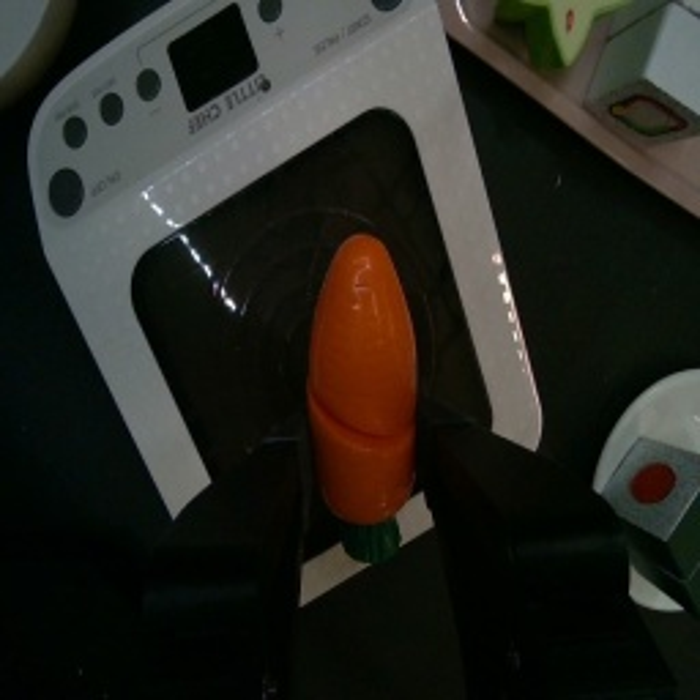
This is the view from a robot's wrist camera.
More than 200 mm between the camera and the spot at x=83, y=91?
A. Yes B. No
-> B.
